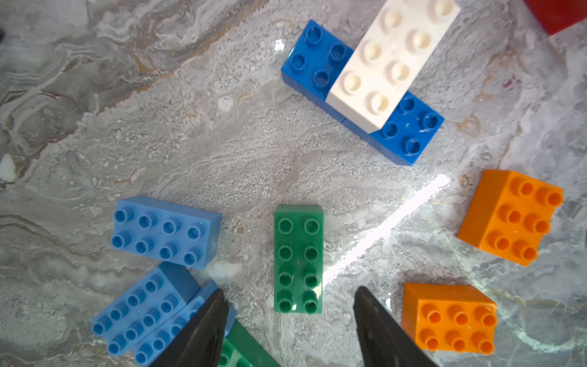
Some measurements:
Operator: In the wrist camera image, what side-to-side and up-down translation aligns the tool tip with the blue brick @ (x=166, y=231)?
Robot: left by 8 centimetres; up by 0 centimetres
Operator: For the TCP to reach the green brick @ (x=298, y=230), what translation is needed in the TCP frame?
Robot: right by 0 centimetres; up by 0 centimetres; forward by 4 centimetres
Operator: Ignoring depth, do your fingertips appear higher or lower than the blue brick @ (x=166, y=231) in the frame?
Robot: lower
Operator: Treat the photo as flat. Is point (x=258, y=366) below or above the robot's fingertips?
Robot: below
